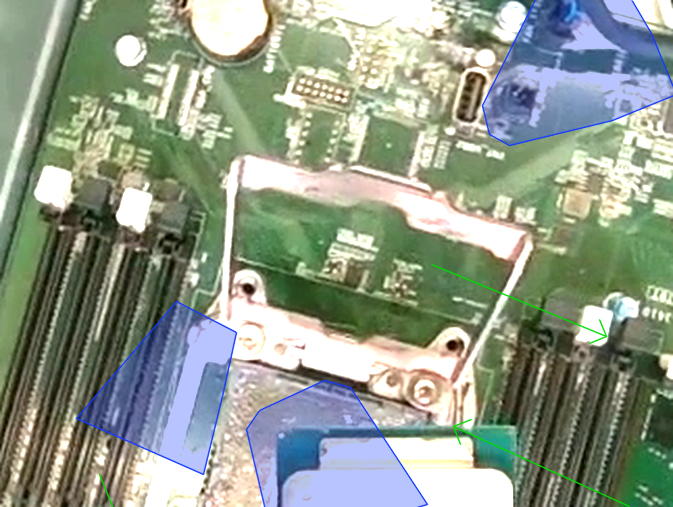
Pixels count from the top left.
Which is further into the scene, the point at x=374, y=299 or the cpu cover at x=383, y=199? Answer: the point at x=374, y=299
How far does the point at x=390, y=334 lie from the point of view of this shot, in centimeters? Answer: 21.5cm
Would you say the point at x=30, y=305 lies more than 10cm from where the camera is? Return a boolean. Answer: true
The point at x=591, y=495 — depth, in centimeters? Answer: 21.0cm
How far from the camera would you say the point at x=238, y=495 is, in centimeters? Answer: 21.2cm
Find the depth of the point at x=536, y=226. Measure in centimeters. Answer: 21.5cm
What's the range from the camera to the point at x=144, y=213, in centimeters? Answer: 19.9cm
